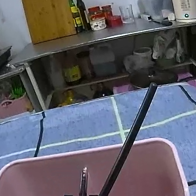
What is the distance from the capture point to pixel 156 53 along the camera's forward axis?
4.900 feet

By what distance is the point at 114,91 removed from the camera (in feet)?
4.931

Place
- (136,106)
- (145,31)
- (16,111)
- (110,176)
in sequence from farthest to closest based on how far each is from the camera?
(16,111), (145,31), (136,106), (110,176)

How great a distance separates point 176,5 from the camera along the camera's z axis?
1.126 m

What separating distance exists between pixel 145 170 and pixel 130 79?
4.159 ft

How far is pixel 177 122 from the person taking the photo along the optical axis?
40.9 centimetres

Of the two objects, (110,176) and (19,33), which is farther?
(19,33)

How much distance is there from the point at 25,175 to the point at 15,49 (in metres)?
1.554

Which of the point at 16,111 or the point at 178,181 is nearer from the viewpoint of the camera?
the point at 178,181

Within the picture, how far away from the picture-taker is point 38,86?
128.5 cm

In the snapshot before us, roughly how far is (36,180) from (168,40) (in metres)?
1.428

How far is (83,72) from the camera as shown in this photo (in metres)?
1.573

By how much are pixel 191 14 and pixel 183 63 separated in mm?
453

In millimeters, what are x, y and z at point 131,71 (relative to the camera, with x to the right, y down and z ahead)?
(220, -175, 1508)

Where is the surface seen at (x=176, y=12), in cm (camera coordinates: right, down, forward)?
(42.3, -47.8, 115.1)

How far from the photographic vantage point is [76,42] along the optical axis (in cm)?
123.5

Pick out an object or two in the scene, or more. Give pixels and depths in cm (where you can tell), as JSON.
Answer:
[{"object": "pink plastic divided utensil bin", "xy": [139, 170], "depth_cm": 18.2}, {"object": "thin black chopstick", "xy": [127, 140]}, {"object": "thin flat metal utensil", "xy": [82, 190]}]

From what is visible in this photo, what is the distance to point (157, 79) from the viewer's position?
1.330m
